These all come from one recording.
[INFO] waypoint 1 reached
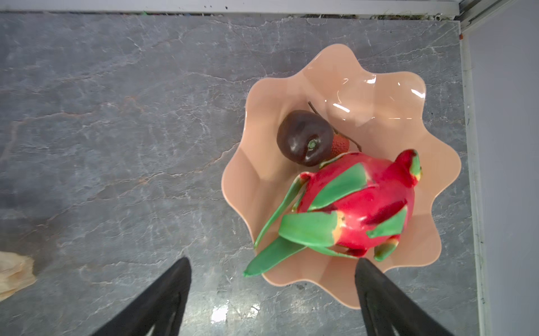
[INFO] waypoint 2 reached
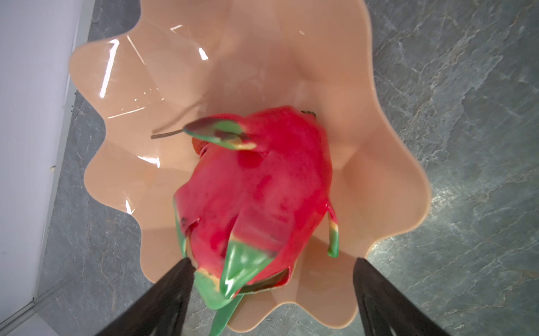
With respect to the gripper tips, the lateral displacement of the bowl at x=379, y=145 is six centimetres right.
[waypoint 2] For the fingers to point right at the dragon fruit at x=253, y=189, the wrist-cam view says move up.
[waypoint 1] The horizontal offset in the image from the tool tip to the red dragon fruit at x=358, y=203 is eight centimetres right.
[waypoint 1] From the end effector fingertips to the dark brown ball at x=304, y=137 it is thirteen centimetres.
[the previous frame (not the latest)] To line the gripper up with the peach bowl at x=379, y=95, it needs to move thirteen centimetres right.
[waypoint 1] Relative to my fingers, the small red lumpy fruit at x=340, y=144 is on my right.
